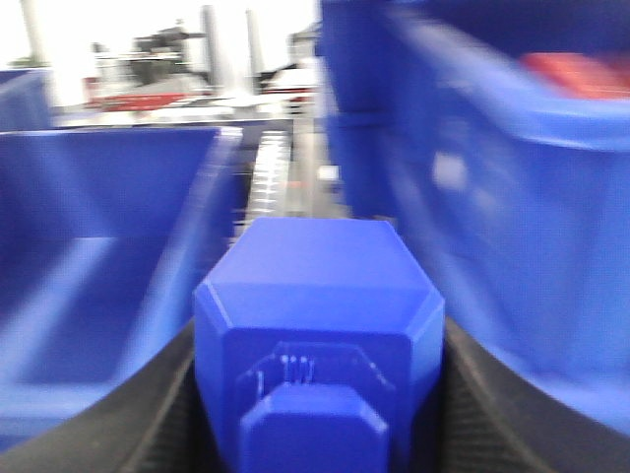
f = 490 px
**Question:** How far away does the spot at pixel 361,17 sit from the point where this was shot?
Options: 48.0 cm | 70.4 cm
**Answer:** 70.4 cm

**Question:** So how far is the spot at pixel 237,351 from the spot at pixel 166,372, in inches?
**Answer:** 0.7 in

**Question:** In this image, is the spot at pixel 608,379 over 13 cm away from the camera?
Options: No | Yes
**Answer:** Yes

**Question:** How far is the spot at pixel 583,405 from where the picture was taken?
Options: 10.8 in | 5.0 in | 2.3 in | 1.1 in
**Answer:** 10.8 in

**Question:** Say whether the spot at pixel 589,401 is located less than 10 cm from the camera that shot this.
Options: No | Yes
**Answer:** No

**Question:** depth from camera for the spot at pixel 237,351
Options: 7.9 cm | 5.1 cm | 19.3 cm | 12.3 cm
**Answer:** 7.9 cm

